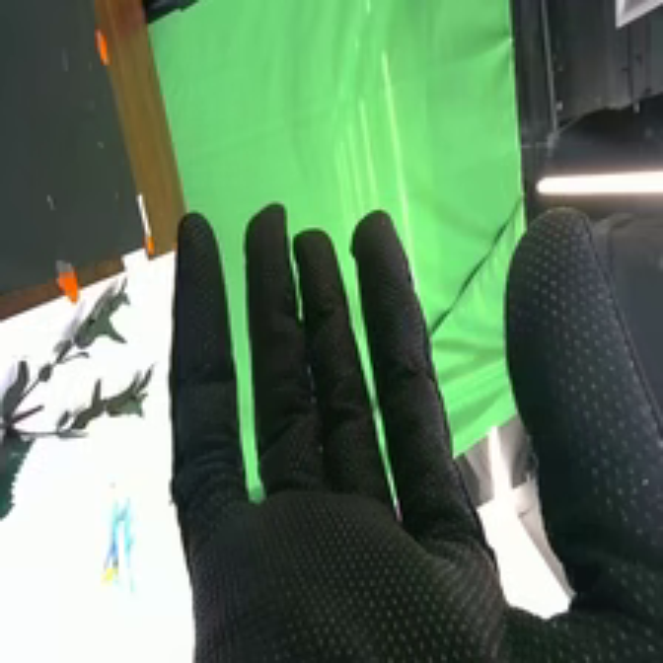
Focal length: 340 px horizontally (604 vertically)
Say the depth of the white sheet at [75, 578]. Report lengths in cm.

20.7 centimetres.

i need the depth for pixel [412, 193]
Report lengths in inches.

Approximately 52.3 inches.

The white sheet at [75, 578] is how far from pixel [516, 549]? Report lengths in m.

3.878 metres

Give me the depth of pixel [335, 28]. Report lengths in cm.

126.4 centimetres from the camera.

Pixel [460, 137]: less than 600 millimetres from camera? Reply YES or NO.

NO

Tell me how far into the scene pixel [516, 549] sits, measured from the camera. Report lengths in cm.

333.2 centimetres.

